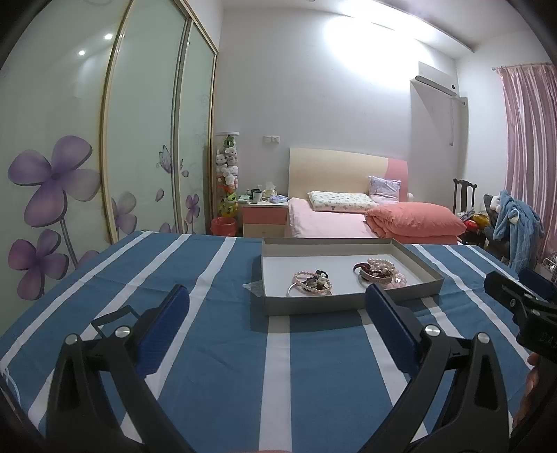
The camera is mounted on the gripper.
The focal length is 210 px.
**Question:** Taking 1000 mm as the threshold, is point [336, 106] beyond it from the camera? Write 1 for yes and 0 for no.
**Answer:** 1

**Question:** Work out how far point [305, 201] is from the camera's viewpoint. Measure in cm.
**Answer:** Maybe 221.8 cm.

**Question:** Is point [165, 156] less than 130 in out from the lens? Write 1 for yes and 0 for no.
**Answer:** 1

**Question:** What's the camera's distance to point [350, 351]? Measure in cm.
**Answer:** That's 21.7 cm.

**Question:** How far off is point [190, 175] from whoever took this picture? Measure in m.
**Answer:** It's about 1.757 m away.

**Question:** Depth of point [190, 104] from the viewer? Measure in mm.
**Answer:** I'd estimate 1534 mm.

